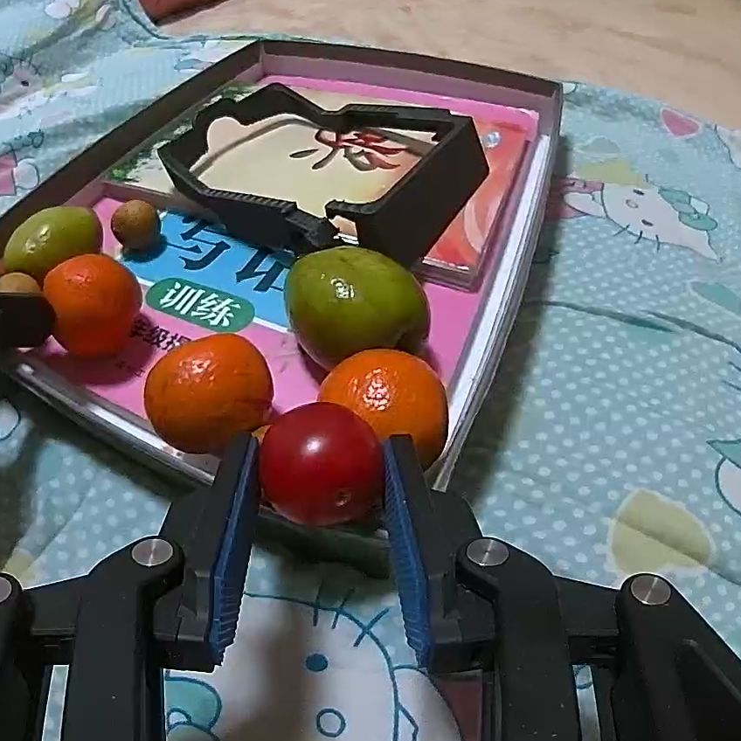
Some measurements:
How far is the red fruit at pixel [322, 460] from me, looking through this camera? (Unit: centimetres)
approx. 10.6 centimetres

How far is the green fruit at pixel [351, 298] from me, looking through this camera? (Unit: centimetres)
approx. 16.5 centimetres

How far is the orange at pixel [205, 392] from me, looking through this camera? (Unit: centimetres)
approx. 14.2 centimetres

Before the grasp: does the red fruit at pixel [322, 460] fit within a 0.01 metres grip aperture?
no

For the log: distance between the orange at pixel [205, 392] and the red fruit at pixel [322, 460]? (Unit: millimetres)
approx. 49 millimetres

